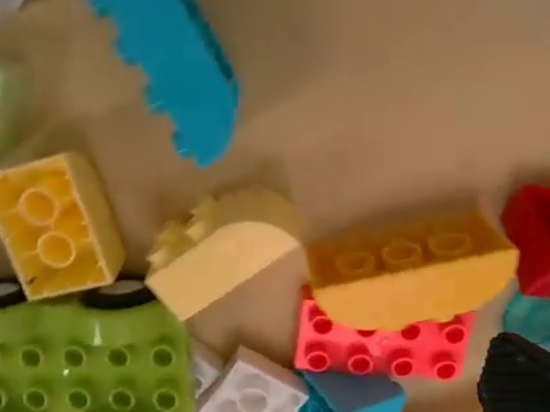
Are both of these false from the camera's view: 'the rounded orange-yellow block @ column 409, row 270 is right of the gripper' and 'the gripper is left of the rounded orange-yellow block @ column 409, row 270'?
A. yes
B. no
B.

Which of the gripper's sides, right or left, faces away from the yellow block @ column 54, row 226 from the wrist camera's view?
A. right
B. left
A.

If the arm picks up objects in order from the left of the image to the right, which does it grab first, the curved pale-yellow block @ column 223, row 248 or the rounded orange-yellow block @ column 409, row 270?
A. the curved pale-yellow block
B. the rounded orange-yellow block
A.

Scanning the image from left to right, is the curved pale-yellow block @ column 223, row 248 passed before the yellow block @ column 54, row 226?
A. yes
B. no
B.

